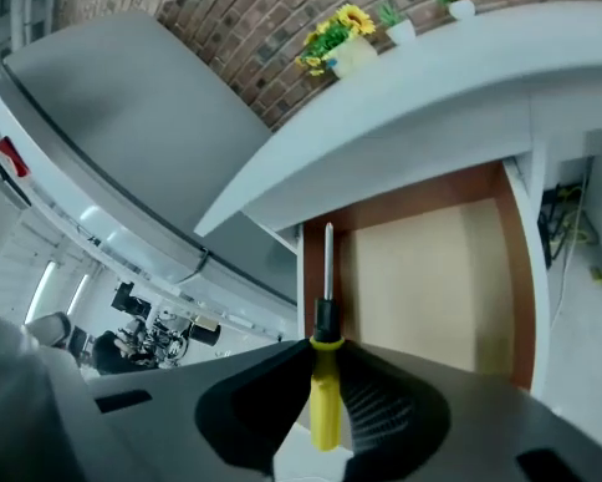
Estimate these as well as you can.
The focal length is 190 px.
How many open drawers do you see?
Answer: I see one open drawer.
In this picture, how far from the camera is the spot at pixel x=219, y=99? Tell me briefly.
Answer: In camera coordinates, the spot at pixel x=219, y=99 has a depth of 0.498 meters.
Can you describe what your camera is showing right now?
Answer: My gripper is holding a yellow and black screwdriver over an open, empty drawer in a white piece of furniture, with a brick-patterned wall and potted plants behind it.
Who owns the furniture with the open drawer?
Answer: I can't tell from the photo.
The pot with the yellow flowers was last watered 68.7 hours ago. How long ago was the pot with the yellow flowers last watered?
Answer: 68.7 hours ago.
